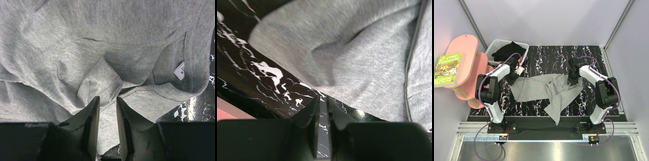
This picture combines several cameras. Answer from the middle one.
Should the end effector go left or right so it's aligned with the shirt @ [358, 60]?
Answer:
Right
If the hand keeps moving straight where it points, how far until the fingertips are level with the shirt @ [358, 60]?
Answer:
Approximately 0.4 inches
